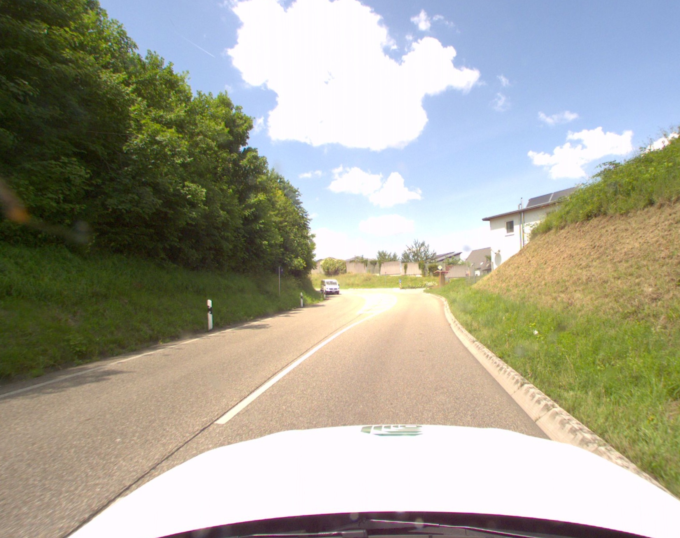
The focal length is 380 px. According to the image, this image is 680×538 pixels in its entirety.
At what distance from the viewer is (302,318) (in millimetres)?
17416

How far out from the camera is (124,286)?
42.0ft

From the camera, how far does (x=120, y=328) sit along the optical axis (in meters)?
10.8

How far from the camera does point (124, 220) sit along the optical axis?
14199 millimetres

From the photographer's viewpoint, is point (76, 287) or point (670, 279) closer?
point (670, 279)

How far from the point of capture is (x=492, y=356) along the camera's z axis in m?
6.75

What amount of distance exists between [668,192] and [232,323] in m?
15.1

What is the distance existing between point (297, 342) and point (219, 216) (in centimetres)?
1228

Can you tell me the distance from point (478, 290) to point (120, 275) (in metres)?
16.3

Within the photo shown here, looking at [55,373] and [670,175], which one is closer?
[55,373]

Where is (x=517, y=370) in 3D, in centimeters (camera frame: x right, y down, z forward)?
(273, 153, 542)

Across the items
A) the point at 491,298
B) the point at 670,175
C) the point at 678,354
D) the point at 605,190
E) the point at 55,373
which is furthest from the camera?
the point at 491,298

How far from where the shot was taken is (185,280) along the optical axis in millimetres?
16732

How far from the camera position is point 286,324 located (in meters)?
14.6

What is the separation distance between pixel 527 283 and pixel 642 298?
297 inches

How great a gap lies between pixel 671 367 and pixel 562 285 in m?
6.43

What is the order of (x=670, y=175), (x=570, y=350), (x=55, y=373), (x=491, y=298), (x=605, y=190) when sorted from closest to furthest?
(x=570, y=350)
(x=55, y=373)
(x=670, y=175)
(x=605, y=190)
(x=491, y=298)

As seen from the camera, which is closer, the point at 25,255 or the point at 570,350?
the point at 570,350

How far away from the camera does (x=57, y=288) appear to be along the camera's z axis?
10.1 m

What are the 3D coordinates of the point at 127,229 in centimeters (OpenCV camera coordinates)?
(-733, -133, 1444)

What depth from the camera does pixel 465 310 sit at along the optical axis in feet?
53.1

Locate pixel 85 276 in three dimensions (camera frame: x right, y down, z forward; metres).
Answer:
(-6.96, 0.23, 11.50)

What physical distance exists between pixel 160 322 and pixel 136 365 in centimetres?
500
